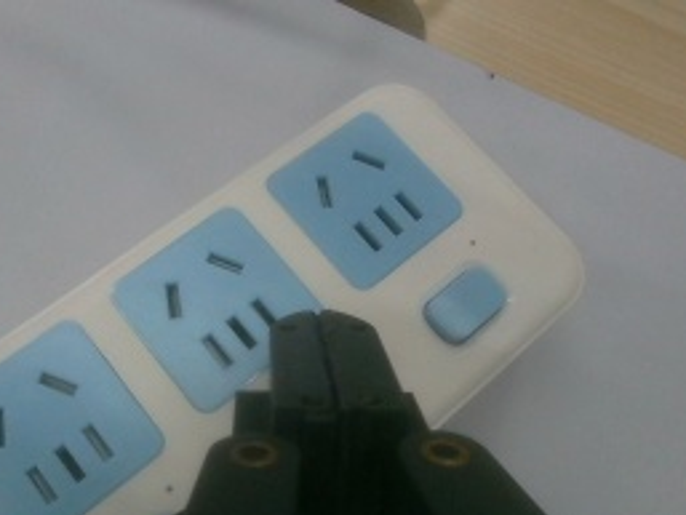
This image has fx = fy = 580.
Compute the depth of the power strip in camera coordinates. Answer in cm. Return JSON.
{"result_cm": 13.0}
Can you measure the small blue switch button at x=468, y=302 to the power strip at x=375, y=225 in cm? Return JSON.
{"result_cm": 2.6}
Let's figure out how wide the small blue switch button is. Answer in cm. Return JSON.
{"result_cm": 1.1}
